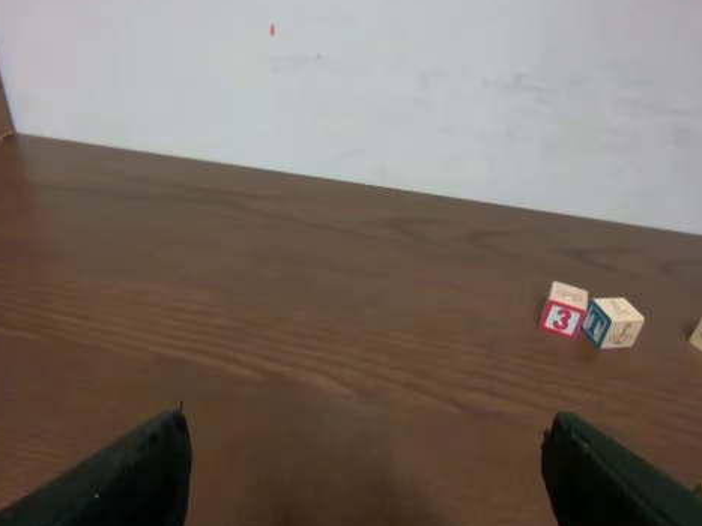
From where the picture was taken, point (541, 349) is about 372mm away.
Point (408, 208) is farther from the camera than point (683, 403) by 230mm.
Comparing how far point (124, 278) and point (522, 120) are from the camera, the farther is point (522, 120).
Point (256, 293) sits 405mm from the camera.
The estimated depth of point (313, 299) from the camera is 405mm.
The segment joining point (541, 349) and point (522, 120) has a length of 286mm.
